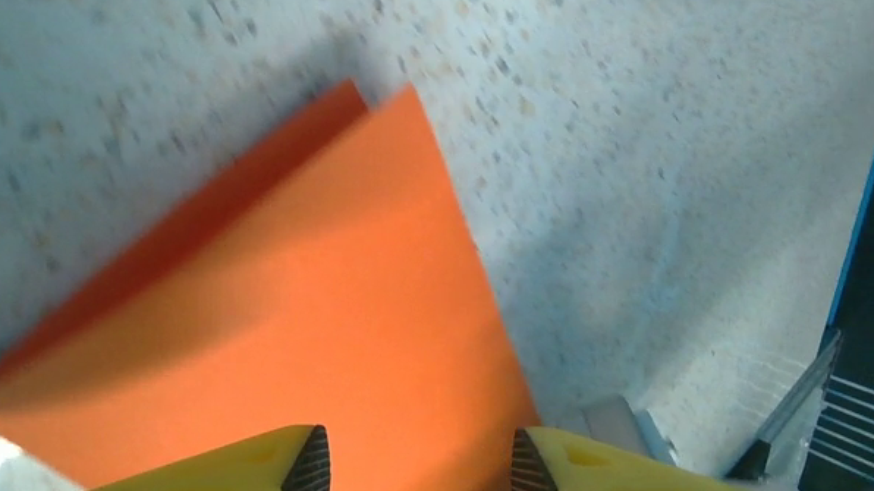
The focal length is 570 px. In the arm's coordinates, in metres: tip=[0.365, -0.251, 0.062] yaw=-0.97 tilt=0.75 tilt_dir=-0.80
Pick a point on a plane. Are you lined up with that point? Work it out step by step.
Plane: at (311, 290)
Going straight down, the gripper lands at: (265, 336)
Error right in the picture ≈ 0.011 m
Error up in the picture ≈ 0.008 m
Picture right, in the arm's axes = (cos(yaw), sin(yaw)) = (cos(-0.97), sin(-0.97)) = (0.565, -0.825)
Picture up, in the arm's axes = (-sin(yaw), cos(yaw)) = (0.825, 0.565)
Move = error right × picture right + error up × picture up = 0.011 × (0.565, -0.825) + 0.008 × (0.825, 0.565) = (0.013, -0.005) m
Target = tip + move = (0.365, -0.251) + (0.013, -0.005) = (0.378, -0.256) m
Length of the move = √(0.013² + (-0.005)²) = 0.014 m
Lined up (within 0.02 m)? 0.014 < 0.02, so yes
